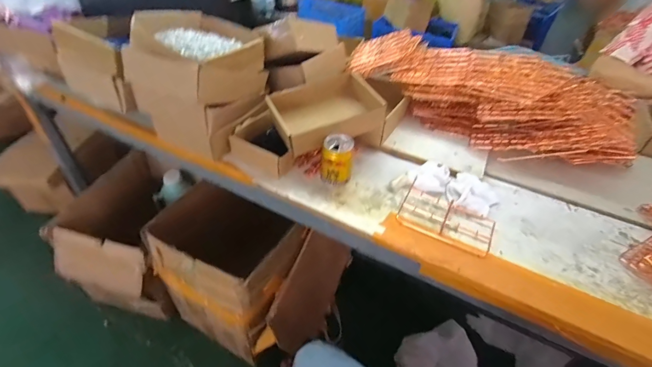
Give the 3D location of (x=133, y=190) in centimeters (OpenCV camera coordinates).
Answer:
(-75.3, 2.6, 125.8)

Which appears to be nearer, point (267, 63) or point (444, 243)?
point (444, 243)

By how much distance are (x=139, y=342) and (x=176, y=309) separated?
0.155 m

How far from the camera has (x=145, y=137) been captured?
75.9 centimetres

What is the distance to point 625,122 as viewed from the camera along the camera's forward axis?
2.172ft

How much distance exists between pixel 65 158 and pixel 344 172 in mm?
1080

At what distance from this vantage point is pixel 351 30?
2084mm

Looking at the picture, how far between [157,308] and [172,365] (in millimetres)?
181

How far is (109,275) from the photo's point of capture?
92.1cm

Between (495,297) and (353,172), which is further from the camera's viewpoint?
(353,172)

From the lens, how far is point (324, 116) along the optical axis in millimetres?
725

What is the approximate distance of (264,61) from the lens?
71.8 centimetres

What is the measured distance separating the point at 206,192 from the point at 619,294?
0.836 metres

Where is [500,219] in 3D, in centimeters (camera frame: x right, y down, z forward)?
(32.6, 6.8, 60.2)

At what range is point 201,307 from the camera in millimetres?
871

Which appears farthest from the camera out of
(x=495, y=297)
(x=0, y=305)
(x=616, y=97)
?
(x=0, y=305)

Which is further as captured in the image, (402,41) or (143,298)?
(143,298)

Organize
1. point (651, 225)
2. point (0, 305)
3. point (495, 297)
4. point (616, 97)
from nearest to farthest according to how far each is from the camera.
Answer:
point (495, 297) < point (651, 225) < point (616, 97) < point (0, 305)

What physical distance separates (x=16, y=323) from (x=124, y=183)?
521 mm

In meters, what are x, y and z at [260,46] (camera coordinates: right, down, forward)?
(-0.141, -0.292, 0.685)

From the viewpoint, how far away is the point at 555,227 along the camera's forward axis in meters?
0.604

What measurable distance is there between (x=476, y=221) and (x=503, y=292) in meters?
0.137

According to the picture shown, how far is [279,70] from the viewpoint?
0.736m
